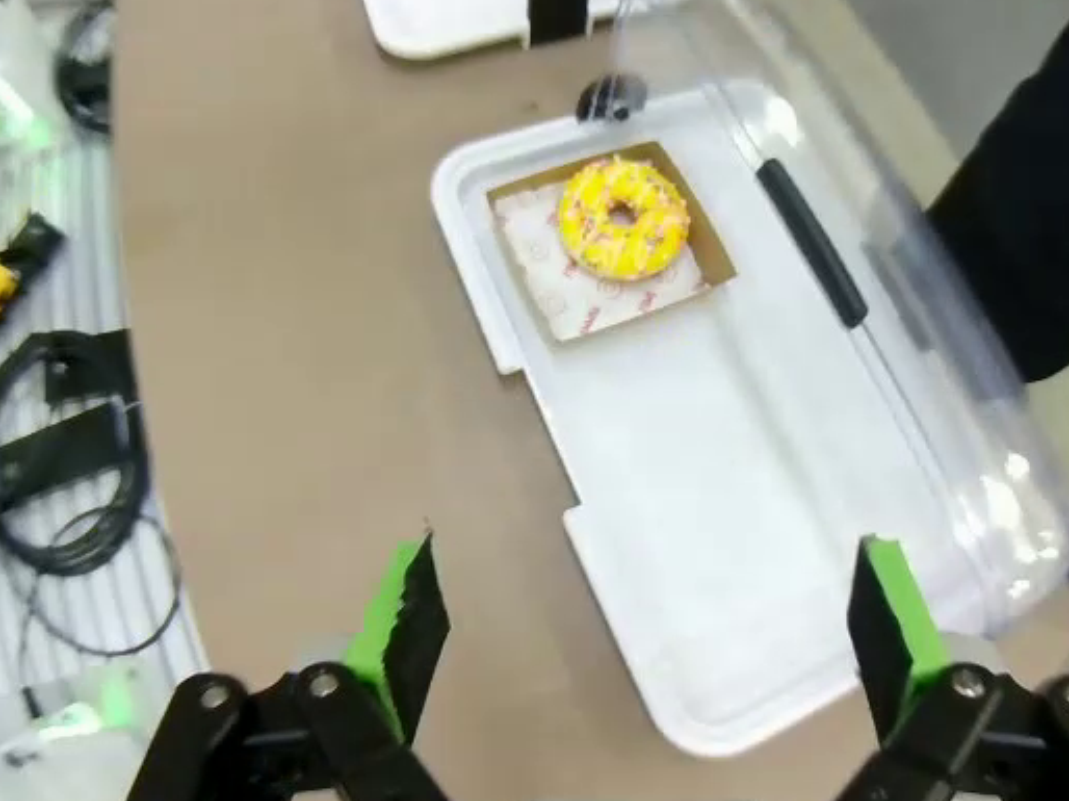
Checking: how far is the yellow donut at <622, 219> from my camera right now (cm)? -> 54.5 centimetres
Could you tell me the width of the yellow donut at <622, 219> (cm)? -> 9.4 centimetres
